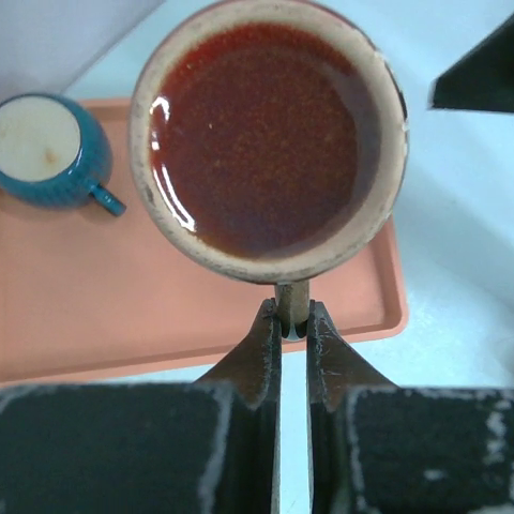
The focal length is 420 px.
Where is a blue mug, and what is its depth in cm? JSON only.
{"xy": [45, 149], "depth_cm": 28.9}
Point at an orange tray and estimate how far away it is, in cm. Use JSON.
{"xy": [86, 295], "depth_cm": 34.0}
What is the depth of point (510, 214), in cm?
44.7
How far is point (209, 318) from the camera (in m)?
0.357
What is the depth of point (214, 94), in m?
0.084
